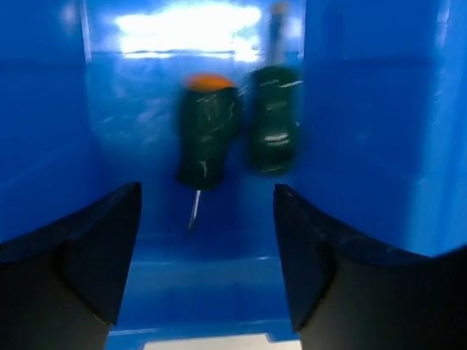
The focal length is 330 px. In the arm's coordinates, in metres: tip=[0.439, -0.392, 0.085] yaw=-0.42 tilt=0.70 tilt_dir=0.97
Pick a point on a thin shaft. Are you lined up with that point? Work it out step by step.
Thin shaft: at (199, 192)
Spot straight below the gripper: (198, 170)
Gap right in the image ≈ 0.002 m
Gap up in the image ≈ -0.019 m
Image right, in the arm's axes = (cos(yaw), sin(yaw)) = (cos(-0.42), sin(-0.42)) = (0.913, -0.408)
Image up, in the arm's axes = (-sin(yaw), cos(yaw)) = (0.408, 0.913)
Move = gap right * image right + gap up * image up = 0.002 * (0.913, -0.408) + (-0.019) * (0.408, 0.913) = (-0.006, -0.018) m
New position = tip + move = (0.439, -0.392) + (-0.006, -0.018) = (0.433, -0.410) m
Length of the move = sqrt((-0.006)^2 + (-0.018)^2) = 0.019 m
Lined up (within 0.02 m)? 0.019 < 0.02, so yes
